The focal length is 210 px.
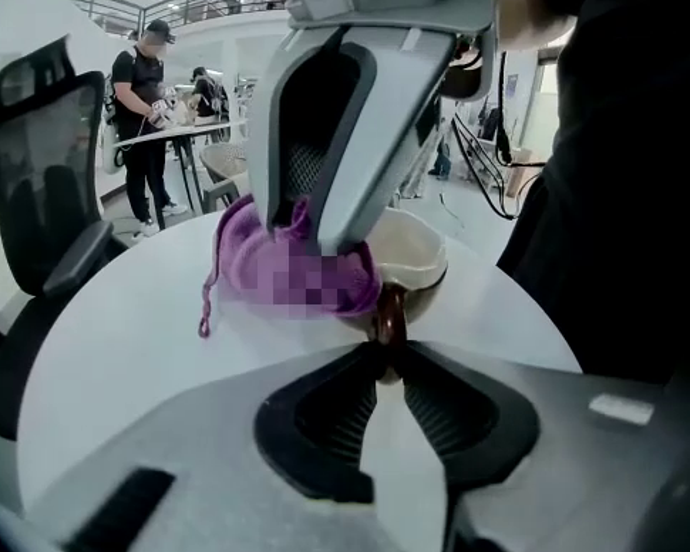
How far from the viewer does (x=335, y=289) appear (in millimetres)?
100

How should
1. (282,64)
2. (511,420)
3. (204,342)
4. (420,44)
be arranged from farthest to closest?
(204,342)
(282,64)
(420,44)
(511,420)

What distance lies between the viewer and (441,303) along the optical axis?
195mm

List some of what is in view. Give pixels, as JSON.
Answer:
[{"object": "round white table", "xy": [121, 320]}, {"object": "cream mug", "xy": [416, 253]}]

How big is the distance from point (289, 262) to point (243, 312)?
102 mm

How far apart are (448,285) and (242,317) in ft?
0.652

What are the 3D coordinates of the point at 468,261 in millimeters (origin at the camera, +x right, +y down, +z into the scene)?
(155, -15, 243)

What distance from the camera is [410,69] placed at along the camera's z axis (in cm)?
6.1

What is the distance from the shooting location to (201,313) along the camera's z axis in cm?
17.5

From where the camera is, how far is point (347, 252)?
0.339 ft

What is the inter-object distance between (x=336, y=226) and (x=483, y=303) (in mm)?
181

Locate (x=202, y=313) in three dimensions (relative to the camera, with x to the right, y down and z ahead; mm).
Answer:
(-121, 35, 174)

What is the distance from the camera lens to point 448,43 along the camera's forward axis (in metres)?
0.051

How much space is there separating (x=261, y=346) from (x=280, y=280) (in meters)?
0.075

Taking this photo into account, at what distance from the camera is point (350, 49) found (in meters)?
0.070

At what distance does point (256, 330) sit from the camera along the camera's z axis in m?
0.169

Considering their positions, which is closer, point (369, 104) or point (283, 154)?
point (369, 104)

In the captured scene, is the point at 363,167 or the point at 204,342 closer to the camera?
the point at 363,167
